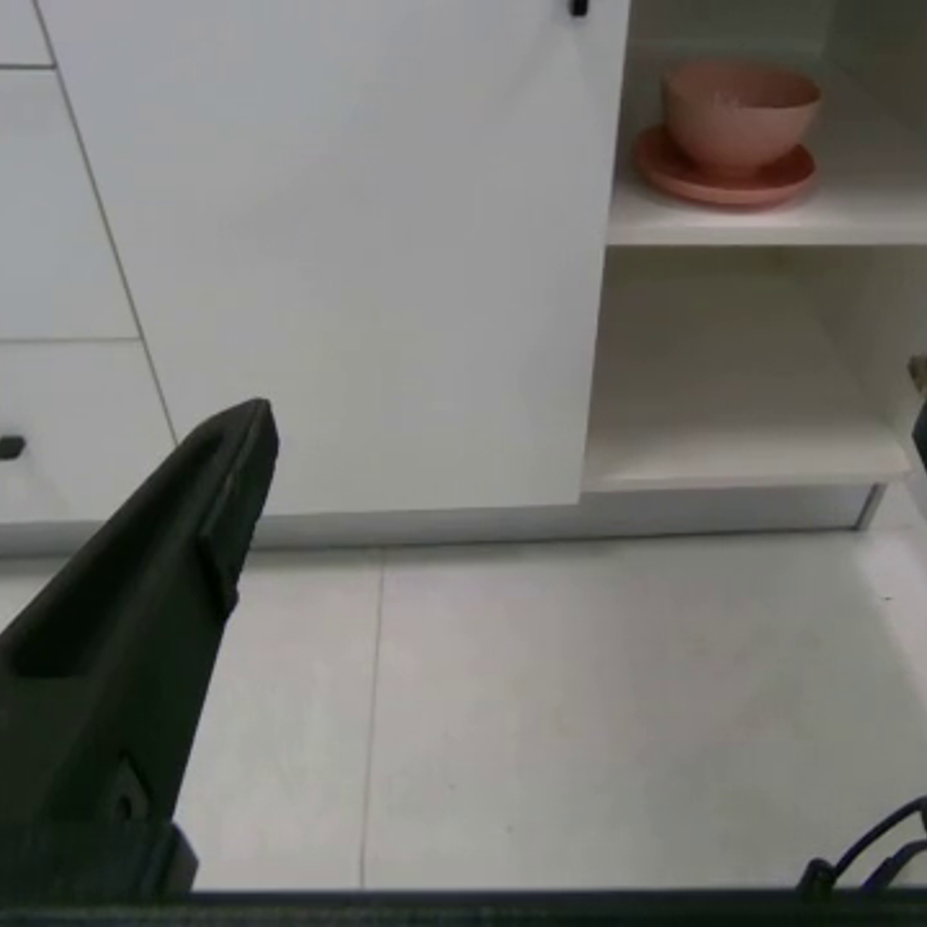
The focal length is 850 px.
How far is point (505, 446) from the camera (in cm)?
79.9
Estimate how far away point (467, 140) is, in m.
0.612
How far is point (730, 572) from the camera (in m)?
0.933
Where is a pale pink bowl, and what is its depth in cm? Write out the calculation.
Location: (732, 137)
Edges: (665, 114), (806, 124)
Span in the image = √((806 − 665)² + (124 − 114)²) = 141 px
Real span ≈ 12.1 cm
Depth = focal length × real span ÷ span in the image = 850 × 12.1 ÷ 141 = 72.9 cm
